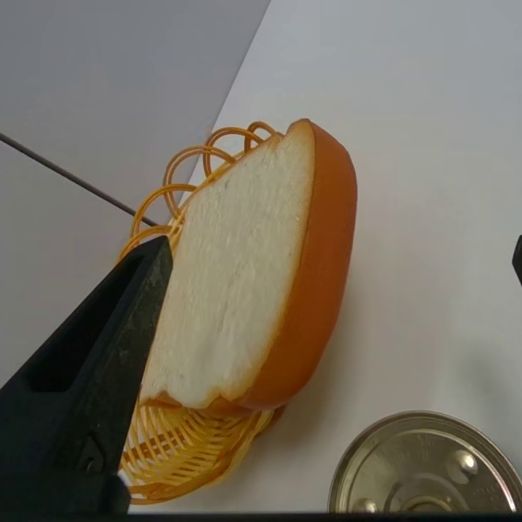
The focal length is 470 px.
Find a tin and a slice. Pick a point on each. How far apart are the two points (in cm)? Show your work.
Tin: at (423, 465), depth ≈ 15.4 cm
Slice: at (262, 256), depth ≈ 15.9 cm
Gap in the image plane ≈ 8.8 cm
Depth gap = 15.9 − 15.4 = 0.5 cm
Distance = √(gap in the image plane² + depth gap²) = √(8.8² + 0.5²) = 8.8 cm
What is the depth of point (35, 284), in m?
0.27
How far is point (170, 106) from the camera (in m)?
0.33
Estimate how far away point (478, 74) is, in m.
0.25
